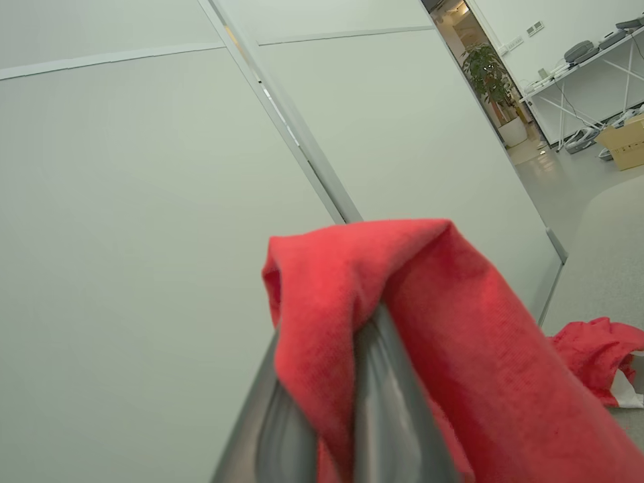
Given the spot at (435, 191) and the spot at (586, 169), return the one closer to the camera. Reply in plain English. The spot at (435, 191) is closest.
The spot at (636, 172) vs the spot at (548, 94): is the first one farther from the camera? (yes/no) no
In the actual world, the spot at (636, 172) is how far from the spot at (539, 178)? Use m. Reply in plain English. Close to 1.10 m.
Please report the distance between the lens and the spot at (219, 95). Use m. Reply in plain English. Estimated at 0.66 m.
